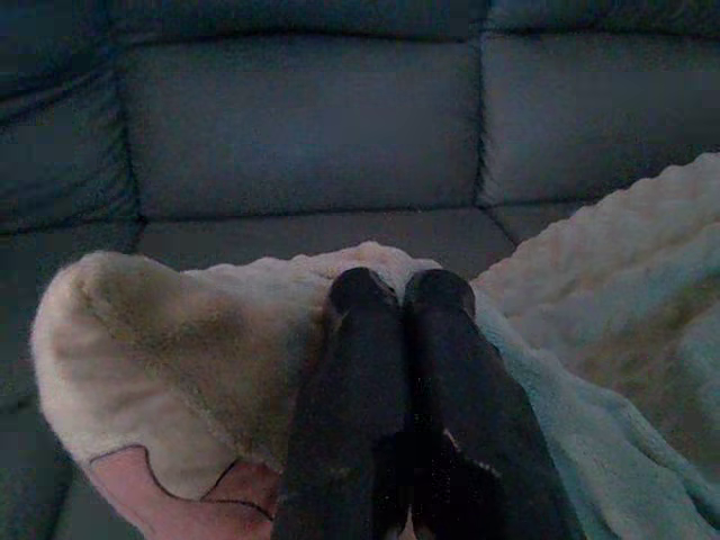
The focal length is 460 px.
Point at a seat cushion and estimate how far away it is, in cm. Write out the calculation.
Location: (178, 244)
Edge pixels: (140, 243), (512, 243)
Size in the image = 512 − 140 = 372 px
Real size ≈ 49.9 cm
Depth = focal length × real size ÷ size in the image = 460 × 49.9 ÷ 372 = 61.7 cm
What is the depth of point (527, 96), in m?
0.684
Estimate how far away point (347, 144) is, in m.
0.639
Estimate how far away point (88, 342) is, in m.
0.068
